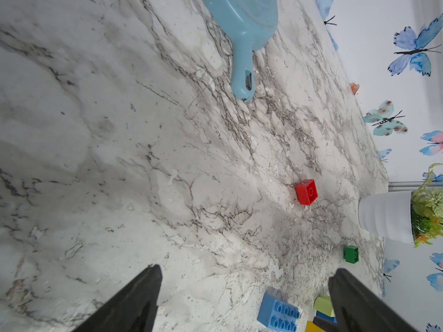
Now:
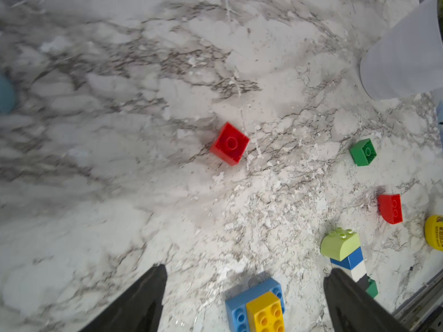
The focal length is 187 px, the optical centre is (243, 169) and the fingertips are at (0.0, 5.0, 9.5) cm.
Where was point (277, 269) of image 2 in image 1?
[291, 295]
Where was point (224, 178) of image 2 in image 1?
[293, 208]
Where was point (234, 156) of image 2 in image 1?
[310, 200]
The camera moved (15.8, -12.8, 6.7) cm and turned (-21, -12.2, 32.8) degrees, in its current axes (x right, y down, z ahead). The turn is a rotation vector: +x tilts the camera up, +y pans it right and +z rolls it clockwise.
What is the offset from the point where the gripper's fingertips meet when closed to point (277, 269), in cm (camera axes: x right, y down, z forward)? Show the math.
Match in image 1: (291, 295)
Lens distortion: small
Without the rotation = (291, 295) rotated by (21, 12.2, -32.8) degrees = (368, 170)
Shift in y = 170 - 269 = -99 px
Pixels from centre = 170 - 169 = 1 px
Depth = (focal length × move down - pixels from centre × move ahead) / shift = (187 × (-12.8) - 1 × 6.7) / (-99) = (-2393.6 - 6.7) / (-99) = -2400.3 / (-99) = 24.2 cm
Right of the camera ≈ 4.3 cm
Down from the camera ≈ 12.1 cm
From the fingertips = (right, down, depth) - fingertips = (4.3, 12.1, 24.2) - (0.0, 5.0, 9.5) = (4.3, 7.1, 14.7) cm
Between the fingers? no
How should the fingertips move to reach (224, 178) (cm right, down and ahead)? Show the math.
Match in image 1: (293, 208)
Lens distortion: small
Without the rotation = (293, 208) rotated by (21, 12.2, -32.8) degrees = (333, 93)
Shift in x = 333 - 224 = 109 px
Pixels from centre = 333 - 243 = 90 px
Depth = (focal length × move right - pixels from centre × move ahead) / shift = (187 × 15.8 - 90 × 6.7) / 109 = (2954.6 - 603) / 109 = 2351.6 / 109 = 21.6 cm
Right of the camera = (x - centre x) × depth / focal length = (224 - 243) × 21.6 / 187 = -2.2 cm
Down from the camera = (y - centre y) × depth / focal length = (178 - 169) × 21.6 / 187 = 1.0 cm
From the fingertips = (right, down, depth) - fingertips = (-2.2, 1.0, 21.6) - (0.0, 5.0, 9.5) = (-2.2, -4.0, 12.1) cm
Between the fingers? no
